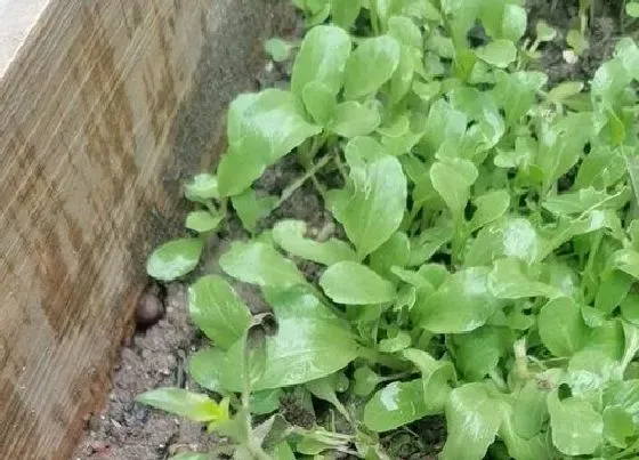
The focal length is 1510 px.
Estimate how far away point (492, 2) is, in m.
0.646
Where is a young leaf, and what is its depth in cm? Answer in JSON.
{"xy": [292, 346], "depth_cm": 54.0}
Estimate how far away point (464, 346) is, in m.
0.545
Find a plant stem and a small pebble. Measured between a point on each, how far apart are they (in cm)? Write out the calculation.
Plant stem: pixel (301, 180), depth ≈ 62.0 cm
Small pebble: pixel (148, 309), depth ≈ 58.4 cm
Offset in the image plane ≈ 7.8 cm
Depth offset = 62.0 - 58.4 = 3.6 cm
Distance = √(offset in the image plane² + depth offset²) = √(7.8² + 3.6²) = 8.6 cm
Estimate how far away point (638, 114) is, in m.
0.629
